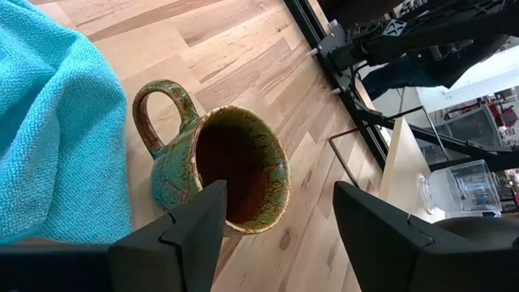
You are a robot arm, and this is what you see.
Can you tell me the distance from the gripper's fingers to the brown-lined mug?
around 0.158 metres

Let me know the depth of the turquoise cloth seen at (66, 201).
around 0.195 metres

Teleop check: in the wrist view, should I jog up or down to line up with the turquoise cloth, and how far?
down by 0.049 metres

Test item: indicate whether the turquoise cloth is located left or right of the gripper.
left

